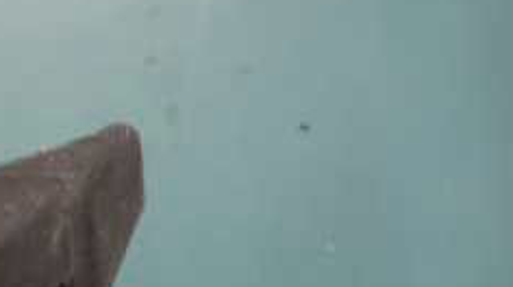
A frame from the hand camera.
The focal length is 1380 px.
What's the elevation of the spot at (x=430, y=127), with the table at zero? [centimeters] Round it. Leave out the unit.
0
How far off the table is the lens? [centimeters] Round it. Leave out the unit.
23
